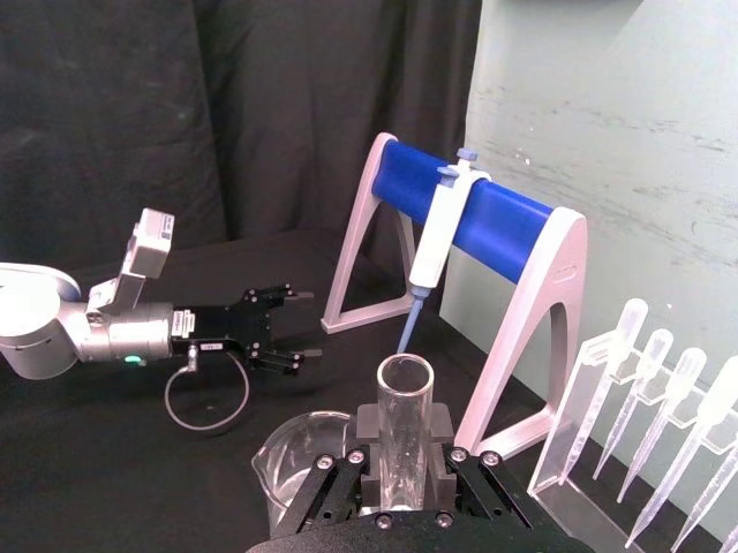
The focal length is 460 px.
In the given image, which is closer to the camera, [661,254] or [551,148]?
[661,254]

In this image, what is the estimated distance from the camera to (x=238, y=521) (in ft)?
1.33

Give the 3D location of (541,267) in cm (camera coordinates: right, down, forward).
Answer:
(13.7, -0.8, 35.9)

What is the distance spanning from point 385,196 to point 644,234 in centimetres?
42.5

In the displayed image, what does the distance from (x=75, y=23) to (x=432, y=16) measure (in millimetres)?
553

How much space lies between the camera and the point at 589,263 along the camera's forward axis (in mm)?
775

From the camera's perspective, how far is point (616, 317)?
2.479ft

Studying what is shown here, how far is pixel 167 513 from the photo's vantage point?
0.41 metres

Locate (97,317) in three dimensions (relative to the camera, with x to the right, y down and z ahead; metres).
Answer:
(-0.243, 0.036, 0.405)

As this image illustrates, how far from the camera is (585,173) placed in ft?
2.46

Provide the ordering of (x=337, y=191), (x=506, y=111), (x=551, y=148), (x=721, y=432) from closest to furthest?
(x=721, y=432) < (x=551, y=148) < (x=506, y=111) < (x=337, y=191)

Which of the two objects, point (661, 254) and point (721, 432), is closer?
point (721, 432)

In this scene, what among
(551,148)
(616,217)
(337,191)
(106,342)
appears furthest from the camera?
(337,191)

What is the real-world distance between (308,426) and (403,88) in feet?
2.27

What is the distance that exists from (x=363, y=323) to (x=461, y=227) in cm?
27.7

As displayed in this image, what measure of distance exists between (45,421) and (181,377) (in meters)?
0.14

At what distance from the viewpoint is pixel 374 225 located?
988mm

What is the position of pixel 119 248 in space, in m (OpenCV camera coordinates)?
(-0.439, -0.051, 0.796)

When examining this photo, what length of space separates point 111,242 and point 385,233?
537 millimetres

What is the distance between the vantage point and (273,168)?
862mm

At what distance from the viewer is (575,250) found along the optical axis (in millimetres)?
366

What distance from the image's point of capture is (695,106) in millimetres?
598

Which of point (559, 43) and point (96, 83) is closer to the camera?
point (96, 83)
